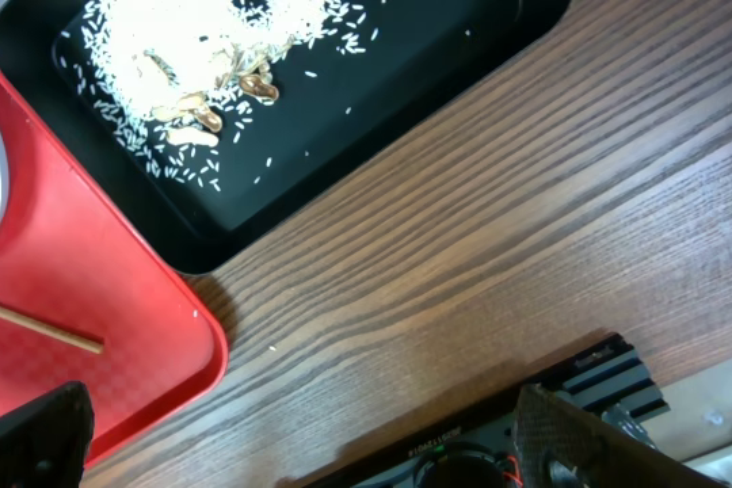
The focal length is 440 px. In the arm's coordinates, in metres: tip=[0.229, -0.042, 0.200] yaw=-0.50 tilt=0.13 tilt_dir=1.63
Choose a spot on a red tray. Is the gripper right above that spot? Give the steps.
Red tray: at (67, 266)
Where the gripper would land: (326, 197)
Gap right in the image ≈ -0.194 m
Gap up in the image ≈ -0.057 m
Image right, in the arm's axes = (cos(yaw), sin(yaw)) = (cos(-0.50), sin(-0.50)) = (0.878, -0.479)
Image up, in the arm's axes = (-sin(yaw), cos(yaw)) = (0.479, 0.878)
Move = gap right × image right + gap up × image up = -0.194 × (0.878, -0.479) + (-0.057) × (0.479, 0.878) = (-0.198, 0.043) m
New position = tip + move = (0.229, -0.042) + (-0.198, 0.043) = (0.031, 0.001) m
Distance to move = √((-0.198)² + 0.043²) = 0.203 m
Lined up (within 0.02 m)? 0.203 ≥ 0.02, so no
